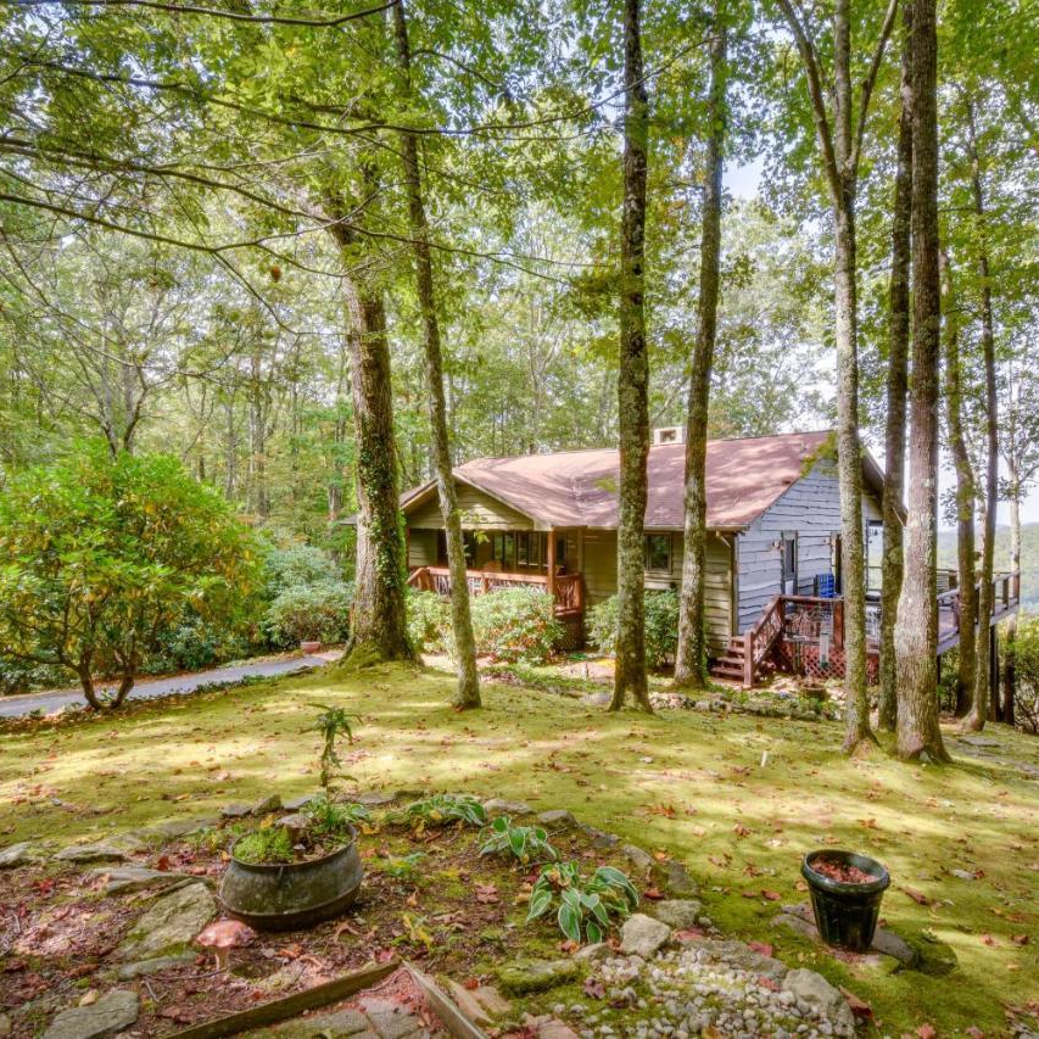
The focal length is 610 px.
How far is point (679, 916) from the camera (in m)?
3.078
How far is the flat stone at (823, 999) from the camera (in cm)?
247.9
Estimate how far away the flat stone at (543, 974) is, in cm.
256.2
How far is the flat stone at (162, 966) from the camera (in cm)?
259.8
